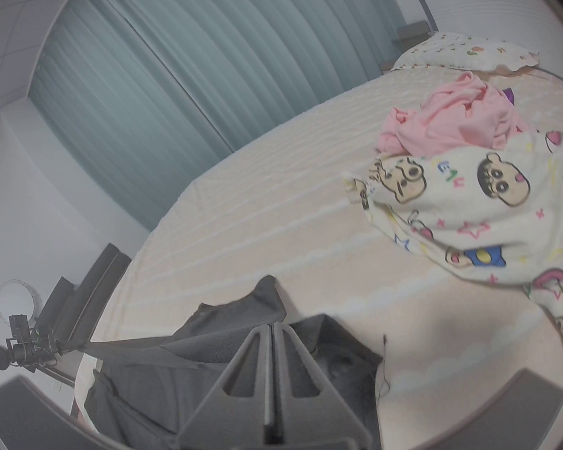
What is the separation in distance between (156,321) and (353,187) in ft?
1.402

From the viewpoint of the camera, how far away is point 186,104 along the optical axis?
1.158 m

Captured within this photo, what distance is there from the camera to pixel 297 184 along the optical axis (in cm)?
37.6

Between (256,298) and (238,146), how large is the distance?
1.457m

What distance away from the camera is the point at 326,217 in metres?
0.264

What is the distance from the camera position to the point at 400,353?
0.359 ft

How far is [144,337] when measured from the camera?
0.272 metres

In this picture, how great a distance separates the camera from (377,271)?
0.556 ft

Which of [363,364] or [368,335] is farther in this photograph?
[368,335]

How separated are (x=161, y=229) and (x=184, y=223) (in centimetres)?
30.4

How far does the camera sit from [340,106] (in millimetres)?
675

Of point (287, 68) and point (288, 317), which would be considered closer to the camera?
point (288, 317)

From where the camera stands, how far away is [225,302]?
0.242 meters

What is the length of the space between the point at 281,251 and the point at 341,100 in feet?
2.798

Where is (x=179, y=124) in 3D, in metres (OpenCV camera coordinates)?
(-0.824, -0.840, 1.252)

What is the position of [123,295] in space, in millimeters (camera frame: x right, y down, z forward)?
(-576, 255, 493)

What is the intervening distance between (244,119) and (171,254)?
1203 millimetres

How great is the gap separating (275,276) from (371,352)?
0.146 metres

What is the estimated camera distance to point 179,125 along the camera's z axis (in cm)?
125.8

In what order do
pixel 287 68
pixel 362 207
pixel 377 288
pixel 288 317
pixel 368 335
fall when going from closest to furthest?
pixel 368 335 → pixel 377 288 → pixel 288 317 → pixel 362 207 → pixel 287 68

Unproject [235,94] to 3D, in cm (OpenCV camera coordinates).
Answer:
(-32.1, -95.9, 114.6)

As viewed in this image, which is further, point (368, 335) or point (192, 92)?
point (192, 92)

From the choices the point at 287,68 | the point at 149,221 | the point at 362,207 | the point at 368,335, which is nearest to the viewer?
the point at 368,335
